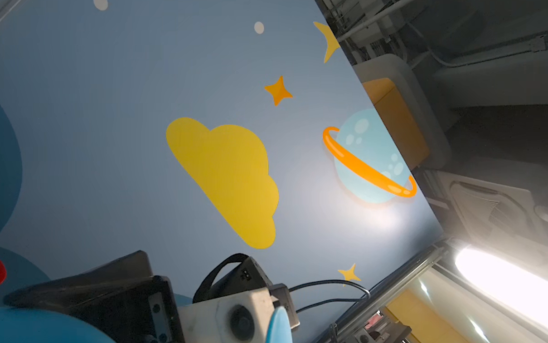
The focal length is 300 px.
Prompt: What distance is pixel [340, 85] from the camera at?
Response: Looks like 0.74 m.

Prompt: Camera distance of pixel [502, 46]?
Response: Depth: 2.58 m.

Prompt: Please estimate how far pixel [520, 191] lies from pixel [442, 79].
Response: It's about 1.07 m.

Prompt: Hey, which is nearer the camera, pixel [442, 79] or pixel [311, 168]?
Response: Pixel [311, 168] is the nearer one.

